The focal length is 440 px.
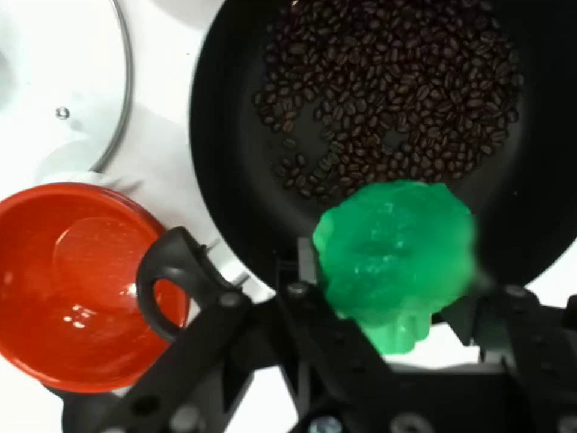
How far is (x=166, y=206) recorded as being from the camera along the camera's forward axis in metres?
0.376

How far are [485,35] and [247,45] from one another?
17.1 cm

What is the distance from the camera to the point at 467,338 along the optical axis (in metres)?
0.138

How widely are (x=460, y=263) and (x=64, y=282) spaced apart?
0.355m

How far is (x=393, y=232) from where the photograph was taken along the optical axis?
0.431ft

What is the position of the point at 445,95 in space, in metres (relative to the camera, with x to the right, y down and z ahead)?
(0.119, -0.092, 0.334)

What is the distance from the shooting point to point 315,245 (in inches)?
6.10

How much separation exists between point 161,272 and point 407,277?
0.608 feet

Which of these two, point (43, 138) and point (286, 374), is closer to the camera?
point (286, 374)

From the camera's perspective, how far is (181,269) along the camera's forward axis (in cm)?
27.4

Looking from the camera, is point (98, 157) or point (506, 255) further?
point (98, 157)

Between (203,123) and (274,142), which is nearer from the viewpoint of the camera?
(203,123)

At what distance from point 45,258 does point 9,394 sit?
0.540ft

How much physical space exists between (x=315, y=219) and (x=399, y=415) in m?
0.295

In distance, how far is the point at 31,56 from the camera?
1.148 ft

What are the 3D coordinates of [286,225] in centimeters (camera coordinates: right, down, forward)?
(-0.1, 0.7, 36.1)

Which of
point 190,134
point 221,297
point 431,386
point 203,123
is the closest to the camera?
point 431,386

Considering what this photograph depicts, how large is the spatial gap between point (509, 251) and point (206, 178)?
0.726ft

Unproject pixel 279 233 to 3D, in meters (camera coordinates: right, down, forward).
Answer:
(-0.007, 0.013, 0.352)

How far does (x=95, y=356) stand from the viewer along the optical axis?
0.361 m

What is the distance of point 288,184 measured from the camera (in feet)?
1.189

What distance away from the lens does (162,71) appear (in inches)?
13.74

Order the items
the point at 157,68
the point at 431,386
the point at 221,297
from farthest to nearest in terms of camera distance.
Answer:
the point at 157,68, the point at 221,297, the point at 431,386
